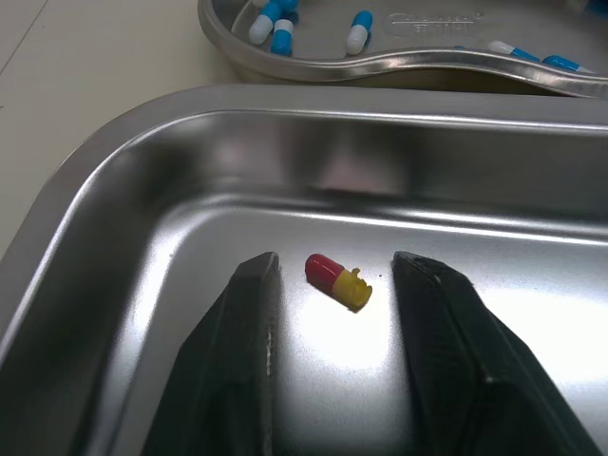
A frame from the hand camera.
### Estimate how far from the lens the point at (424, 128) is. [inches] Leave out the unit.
3.7

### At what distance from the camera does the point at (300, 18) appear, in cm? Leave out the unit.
15.5

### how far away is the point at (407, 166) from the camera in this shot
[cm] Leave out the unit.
10.2

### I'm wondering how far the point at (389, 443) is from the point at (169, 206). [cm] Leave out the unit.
8.6

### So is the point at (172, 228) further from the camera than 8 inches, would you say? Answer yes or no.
no

